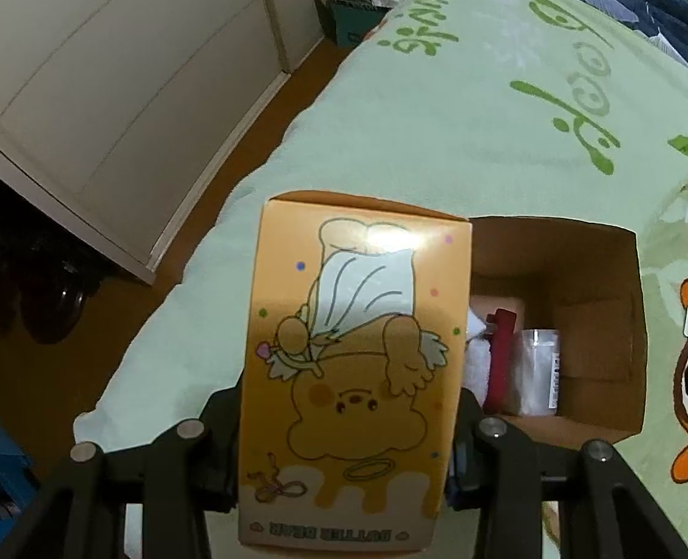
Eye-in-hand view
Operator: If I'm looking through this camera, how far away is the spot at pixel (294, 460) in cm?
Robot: 6.9
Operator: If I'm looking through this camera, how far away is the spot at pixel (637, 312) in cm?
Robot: 19.6
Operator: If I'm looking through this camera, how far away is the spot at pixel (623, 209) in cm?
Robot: 38.4
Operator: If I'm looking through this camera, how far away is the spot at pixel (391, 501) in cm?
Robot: 6.8
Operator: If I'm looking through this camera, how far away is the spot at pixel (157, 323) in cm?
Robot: 38.1
